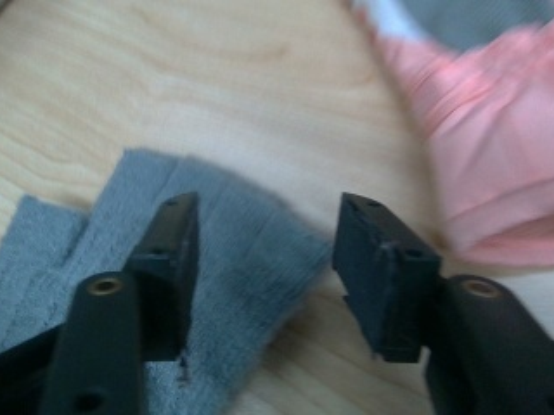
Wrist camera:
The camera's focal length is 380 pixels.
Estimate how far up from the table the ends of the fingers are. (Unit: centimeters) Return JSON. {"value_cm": 3.3}
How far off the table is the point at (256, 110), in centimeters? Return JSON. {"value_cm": 0.0}
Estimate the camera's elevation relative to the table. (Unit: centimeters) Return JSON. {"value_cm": 13.8}
